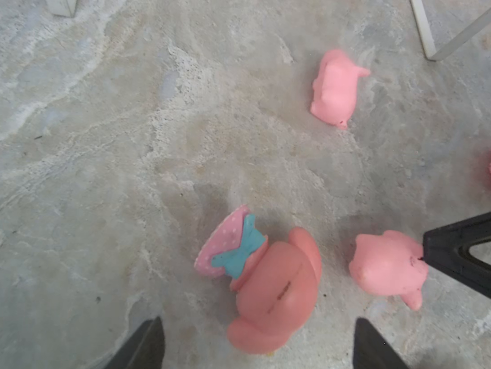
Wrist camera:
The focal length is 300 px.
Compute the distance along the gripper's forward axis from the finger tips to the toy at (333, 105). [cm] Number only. 12.3
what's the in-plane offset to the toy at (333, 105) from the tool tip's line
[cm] right: 4.8 and up: 3.0
